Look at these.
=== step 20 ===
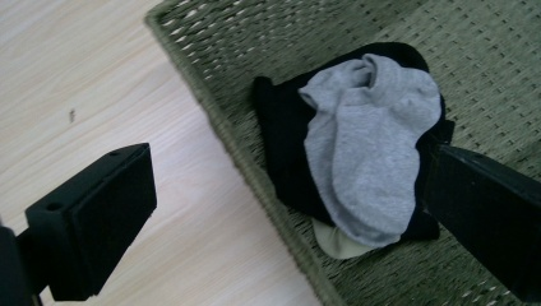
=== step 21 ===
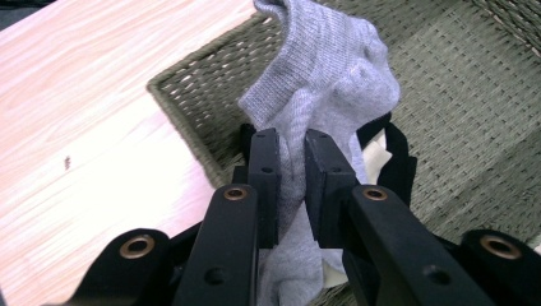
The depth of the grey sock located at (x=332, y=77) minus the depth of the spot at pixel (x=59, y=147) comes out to -204 millimeters.
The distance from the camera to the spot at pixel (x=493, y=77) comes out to 314 millimeters.
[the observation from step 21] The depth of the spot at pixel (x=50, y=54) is 350 millimeters.
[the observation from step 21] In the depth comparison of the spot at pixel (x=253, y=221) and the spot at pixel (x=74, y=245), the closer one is the spot at pixel (x=253, y=221).
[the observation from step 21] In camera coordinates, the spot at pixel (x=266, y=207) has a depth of 83 millimeters.
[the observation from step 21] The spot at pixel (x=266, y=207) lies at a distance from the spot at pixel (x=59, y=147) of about 336 millimeters.
